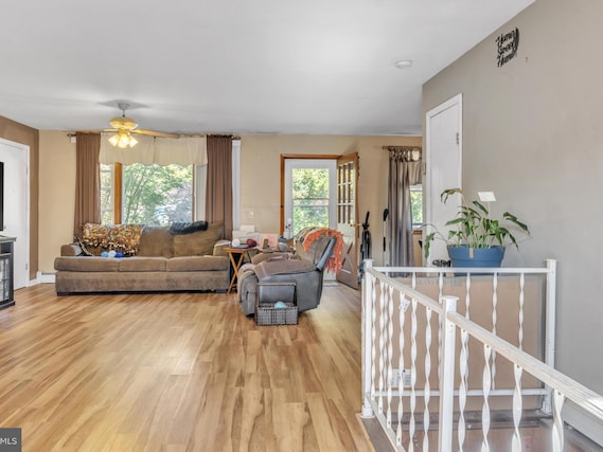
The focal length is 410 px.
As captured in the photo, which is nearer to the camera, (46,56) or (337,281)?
(46,56)

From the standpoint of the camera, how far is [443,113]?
3.76 metres

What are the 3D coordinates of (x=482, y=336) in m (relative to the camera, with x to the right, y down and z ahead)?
(0.50, 0.30, 1.14)

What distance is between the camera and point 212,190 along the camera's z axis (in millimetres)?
6492

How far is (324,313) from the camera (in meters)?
4.68

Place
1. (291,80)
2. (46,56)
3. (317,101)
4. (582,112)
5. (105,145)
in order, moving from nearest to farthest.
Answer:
(582,112) < (46,56) < (291,80) < (317,101) < (105,145)

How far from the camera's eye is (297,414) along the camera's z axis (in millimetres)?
2290

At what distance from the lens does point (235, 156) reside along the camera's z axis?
6.66 m

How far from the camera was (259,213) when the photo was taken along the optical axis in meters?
6.74

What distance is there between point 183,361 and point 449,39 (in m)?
3.15

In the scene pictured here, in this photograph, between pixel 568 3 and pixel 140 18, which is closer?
pixel 568 3

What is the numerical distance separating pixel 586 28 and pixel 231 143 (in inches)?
201

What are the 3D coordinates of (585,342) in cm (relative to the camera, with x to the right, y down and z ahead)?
(150, 62, 222)

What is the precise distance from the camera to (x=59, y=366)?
2894mm

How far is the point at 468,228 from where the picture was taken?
2693 millimetres

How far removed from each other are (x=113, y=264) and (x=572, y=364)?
513 centimetres

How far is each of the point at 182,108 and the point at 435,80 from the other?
2.96 metres

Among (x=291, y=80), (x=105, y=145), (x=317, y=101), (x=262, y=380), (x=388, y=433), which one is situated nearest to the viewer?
(x=388, y=433)

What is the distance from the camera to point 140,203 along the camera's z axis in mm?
6512

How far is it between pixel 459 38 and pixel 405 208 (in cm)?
380

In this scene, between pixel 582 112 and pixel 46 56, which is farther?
pixel 46 56

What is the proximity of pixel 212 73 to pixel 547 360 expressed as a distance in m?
3.47

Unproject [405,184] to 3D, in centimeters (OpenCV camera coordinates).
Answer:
(168, -67, 671)
